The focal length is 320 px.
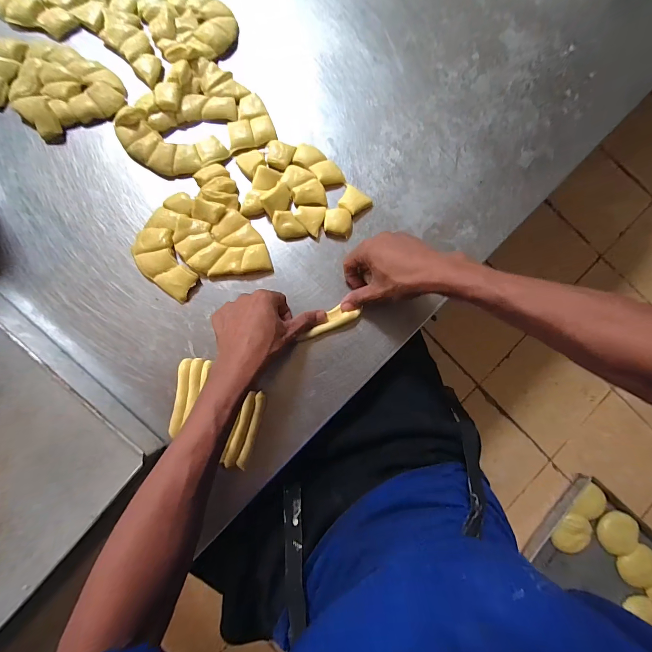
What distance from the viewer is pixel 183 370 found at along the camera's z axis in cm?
40.8

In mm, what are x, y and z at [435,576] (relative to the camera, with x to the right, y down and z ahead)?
(92, 209, 268)

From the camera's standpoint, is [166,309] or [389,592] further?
[166,309]

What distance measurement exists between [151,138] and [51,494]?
473 mm

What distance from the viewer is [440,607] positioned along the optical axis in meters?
0.23

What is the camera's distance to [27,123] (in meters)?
0.45

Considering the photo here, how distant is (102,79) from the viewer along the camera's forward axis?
0.46 m

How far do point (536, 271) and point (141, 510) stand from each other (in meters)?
1.58

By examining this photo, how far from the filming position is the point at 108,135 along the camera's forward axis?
457 millimetres

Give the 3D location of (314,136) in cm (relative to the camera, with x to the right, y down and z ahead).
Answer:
(-1.8, -28.4, 48.2)

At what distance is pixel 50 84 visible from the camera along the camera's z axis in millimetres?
445

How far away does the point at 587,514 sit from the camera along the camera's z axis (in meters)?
1.18

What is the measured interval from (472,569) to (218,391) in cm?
26.8

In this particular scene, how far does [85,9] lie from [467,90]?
585 millimetres

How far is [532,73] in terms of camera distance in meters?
0.51

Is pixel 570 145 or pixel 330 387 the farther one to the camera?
pixel 570 145

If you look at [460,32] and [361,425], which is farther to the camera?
[460,32]

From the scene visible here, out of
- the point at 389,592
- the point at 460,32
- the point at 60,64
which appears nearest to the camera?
the point at 389,592

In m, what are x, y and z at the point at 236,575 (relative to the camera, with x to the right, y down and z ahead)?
(-0.115, 0.323, 0.414)

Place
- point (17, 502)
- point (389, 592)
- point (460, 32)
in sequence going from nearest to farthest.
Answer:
point (389, 592) → point (17, 502) → point (460, 32)

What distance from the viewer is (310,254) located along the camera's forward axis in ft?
1.48

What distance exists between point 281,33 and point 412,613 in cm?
73.5

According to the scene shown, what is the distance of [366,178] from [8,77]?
52.5 centimetres
